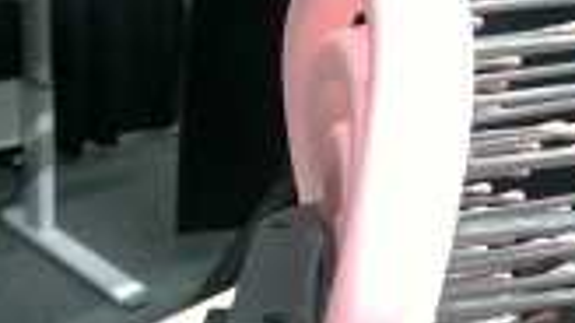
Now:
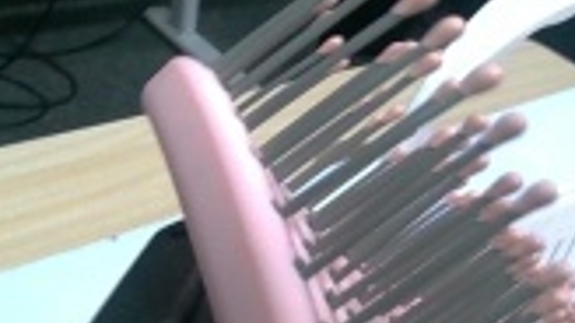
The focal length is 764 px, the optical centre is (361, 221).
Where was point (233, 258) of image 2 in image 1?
moved
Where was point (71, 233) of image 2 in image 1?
out of view
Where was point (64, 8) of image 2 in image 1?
out of view
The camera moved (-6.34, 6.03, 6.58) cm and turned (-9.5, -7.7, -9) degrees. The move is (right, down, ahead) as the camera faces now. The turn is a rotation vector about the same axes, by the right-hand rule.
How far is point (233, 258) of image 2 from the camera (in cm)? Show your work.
Match in image 1: it moved, so can't triangulate
Estimated depth ≈ 7.6 cm
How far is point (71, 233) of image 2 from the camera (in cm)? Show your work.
Match in image 1: out of view, so can't triangulate
Estimated depth ≈ 31.2 cm
